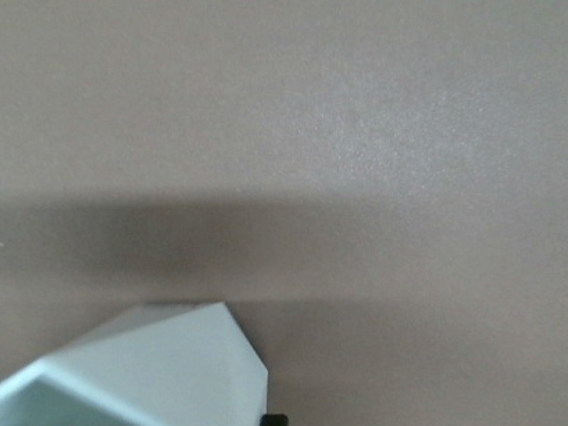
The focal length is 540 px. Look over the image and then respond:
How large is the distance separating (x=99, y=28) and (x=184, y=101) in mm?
39

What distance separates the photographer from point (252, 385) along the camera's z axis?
6.58 inches

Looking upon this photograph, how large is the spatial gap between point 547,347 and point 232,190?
0.436 ft

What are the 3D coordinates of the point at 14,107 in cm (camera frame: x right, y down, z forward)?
(-9.7, -3.8, 19.6)

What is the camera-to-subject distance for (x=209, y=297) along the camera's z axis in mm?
200

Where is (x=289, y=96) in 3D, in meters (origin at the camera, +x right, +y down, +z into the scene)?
(0.002, -0.041, 0.194)

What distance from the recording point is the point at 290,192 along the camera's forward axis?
19.7 centimetres

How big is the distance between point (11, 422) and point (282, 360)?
0.093m

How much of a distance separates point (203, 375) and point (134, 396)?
0.024m

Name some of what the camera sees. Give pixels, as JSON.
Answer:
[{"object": "cup", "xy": [122, 419]}]

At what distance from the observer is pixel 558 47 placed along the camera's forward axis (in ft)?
0.626

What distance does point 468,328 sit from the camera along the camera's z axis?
0.199 meters

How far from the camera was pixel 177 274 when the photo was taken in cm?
20.0

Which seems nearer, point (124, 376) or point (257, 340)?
point (124, 376)

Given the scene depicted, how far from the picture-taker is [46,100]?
19.6cm

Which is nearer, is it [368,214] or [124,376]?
[124,376]

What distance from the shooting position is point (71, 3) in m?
0.193
